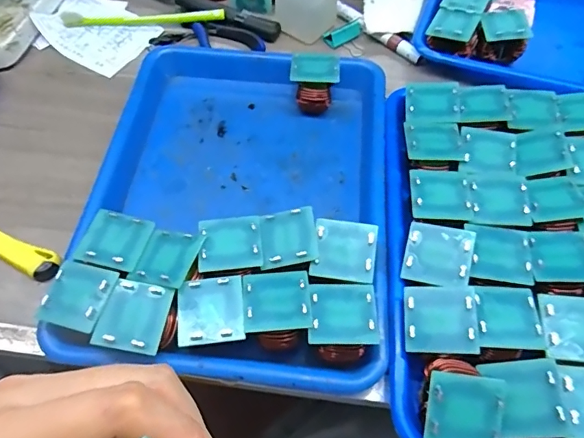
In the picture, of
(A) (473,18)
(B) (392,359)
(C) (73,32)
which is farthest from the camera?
(C) (73,32)

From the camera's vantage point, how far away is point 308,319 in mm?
313

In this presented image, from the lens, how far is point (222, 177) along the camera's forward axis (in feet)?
1.432

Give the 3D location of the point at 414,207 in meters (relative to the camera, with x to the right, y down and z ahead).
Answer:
(0.097, -0.009, 0.363)

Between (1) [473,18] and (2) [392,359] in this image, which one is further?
(1) [473,18]

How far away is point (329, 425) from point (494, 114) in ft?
1.149

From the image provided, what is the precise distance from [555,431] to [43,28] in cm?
62.2

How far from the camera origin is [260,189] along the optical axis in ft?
1.414

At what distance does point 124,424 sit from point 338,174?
1.113ft

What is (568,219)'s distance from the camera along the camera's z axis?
1.188 feet

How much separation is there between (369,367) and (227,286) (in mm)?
115

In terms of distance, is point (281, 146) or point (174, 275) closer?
point (174, 275)

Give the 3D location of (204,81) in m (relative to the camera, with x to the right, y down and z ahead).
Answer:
(-0.096, -0.152, 0.506)

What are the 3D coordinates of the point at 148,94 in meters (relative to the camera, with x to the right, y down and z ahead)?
(-0.149, -0.130, 0.479)

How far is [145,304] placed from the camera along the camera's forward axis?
323 mm

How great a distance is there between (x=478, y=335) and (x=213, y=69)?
1.238 ft

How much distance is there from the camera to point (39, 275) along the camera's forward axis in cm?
37.7

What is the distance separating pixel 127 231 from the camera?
0.354 metres

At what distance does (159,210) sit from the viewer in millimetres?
416

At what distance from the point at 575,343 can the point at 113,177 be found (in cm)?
38.6

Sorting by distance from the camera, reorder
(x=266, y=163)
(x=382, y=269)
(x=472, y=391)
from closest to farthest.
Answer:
1. (x=472, y=391)
2. (x=382, y=269)
3. (x=266, y=163)

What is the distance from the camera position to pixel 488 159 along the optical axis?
1.287 feet

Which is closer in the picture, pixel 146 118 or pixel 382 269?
pixel 382 269
